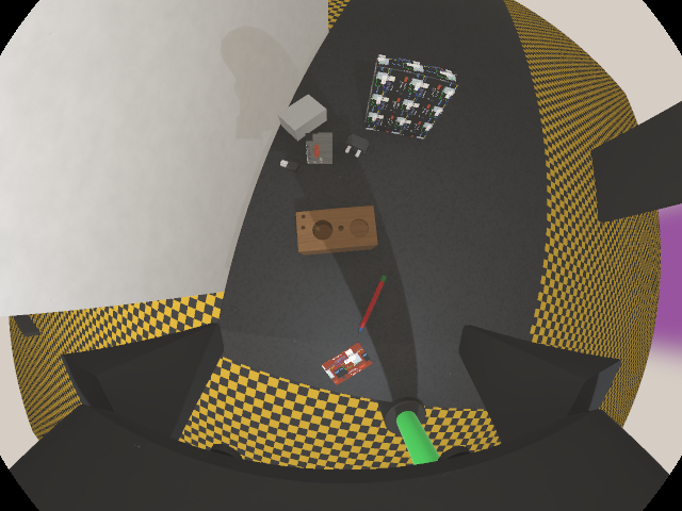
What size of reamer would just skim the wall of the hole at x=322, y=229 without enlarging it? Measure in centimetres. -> 3.3
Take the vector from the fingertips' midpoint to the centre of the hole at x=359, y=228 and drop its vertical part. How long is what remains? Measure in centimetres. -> 10.9
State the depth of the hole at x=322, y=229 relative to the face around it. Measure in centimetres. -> 3.8
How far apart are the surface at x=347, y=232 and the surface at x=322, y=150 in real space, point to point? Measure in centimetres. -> 18.5
